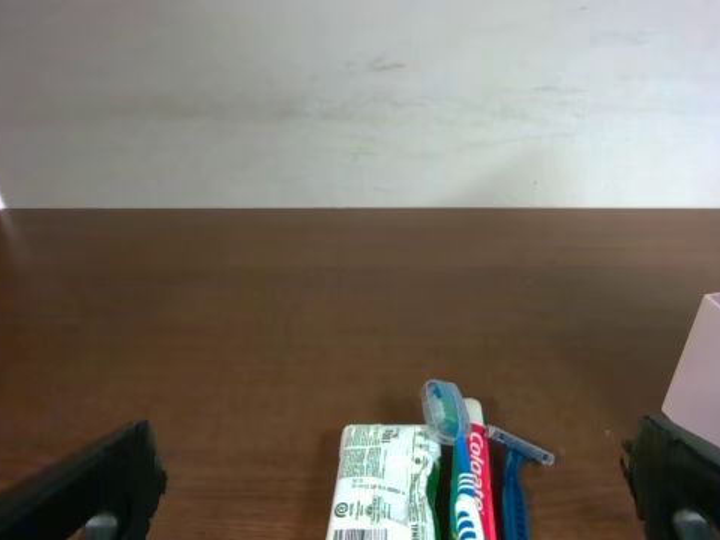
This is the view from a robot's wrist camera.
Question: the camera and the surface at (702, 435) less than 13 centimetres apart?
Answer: Nope.

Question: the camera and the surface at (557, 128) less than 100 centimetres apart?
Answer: Yep.

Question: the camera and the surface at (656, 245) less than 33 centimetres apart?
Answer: Nope.

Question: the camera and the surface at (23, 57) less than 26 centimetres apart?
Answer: Nope.

